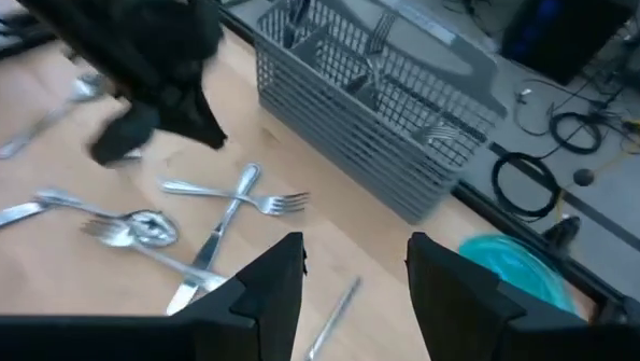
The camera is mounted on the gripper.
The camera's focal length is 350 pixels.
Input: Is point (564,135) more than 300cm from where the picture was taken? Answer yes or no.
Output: no
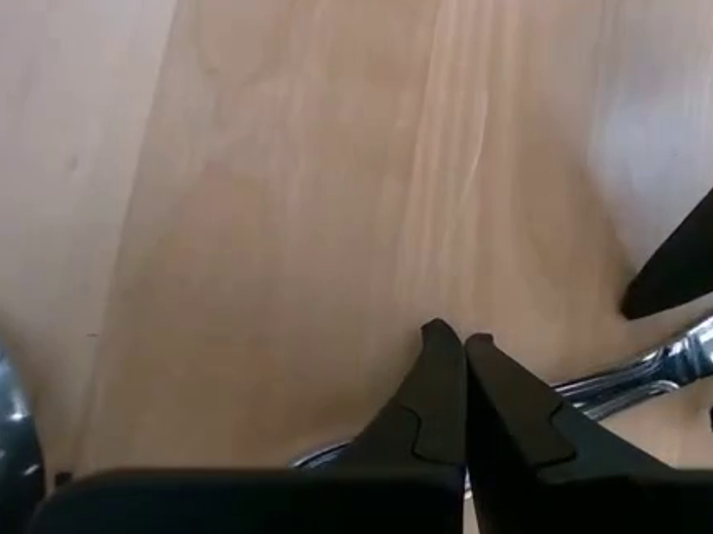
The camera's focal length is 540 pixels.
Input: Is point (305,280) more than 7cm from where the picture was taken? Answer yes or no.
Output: yes
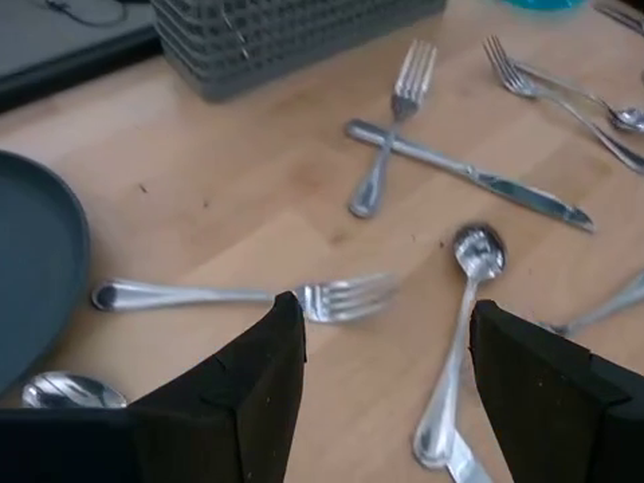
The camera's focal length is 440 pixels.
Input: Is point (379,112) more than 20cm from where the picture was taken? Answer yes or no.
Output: yes
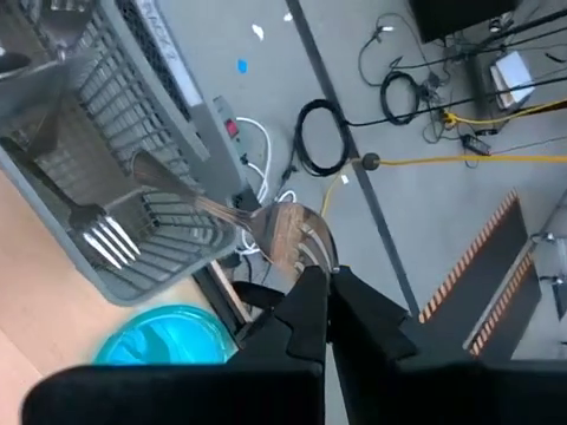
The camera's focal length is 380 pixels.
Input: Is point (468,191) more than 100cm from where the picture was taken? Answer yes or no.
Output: yes
